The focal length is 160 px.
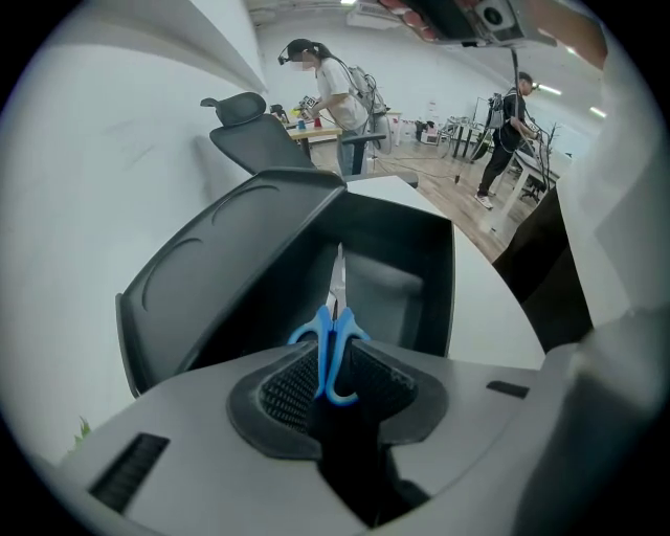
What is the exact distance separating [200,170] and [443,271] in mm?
825

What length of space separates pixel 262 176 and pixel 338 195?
0.124 metres

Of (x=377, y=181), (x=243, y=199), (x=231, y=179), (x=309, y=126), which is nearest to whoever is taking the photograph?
(x=243, y=199)

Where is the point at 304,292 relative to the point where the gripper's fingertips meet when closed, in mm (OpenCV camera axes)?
(-40, -25, 53)

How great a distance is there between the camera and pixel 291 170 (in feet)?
0.551

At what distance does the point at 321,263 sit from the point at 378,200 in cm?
9.2

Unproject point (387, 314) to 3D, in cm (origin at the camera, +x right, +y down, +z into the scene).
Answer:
(5.1, 4.7, 14.2)

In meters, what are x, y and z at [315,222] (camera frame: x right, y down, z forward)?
(-0.016, -0.037, 0.133)

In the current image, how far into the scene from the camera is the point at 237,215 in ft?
0.473

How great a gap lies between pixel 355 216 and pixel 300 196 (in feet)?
0.206

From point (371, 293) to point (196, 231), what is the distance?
7.76 inches

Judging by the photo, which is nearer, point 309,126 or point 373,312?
point 373,312

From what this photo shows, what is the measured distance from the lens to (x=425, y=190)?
1688 millimetres

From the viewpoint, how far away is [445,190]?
66.07 inches

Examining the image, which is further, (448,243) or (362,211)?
(362,211)

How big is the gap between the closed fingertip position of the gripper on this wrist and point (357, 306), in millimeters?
45

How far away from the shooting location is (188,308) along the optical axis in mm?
86

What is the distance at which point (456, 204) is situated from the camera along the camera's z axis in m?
1.480

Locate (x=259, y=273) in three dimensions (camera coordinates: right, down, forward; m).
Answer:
(-0.051, 0.006, 0.100)

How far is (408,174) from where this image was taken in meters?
0.387

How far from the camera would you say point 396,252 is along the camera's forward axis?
17.4 centimetres

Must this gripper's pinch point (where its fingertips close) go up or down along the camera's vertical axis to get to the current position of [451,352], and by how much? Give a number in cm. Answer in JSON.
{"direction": "down", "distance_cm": 2.5}

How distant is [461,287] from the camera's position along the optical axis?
146 mm

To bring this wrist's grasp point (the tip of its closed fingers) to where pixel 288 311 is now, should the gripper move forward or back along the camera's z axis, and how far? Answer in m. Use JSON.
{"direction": "forward", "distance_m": 0.042}

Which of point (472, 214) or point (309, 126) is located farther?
point (472, 214)

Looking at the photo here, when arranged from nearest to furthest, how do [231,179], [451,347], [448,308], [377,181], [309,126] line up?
[448,308], [451,347], [377,181], [231,179], [309,126]

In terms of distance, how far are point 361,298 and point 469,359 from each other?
0.391ft
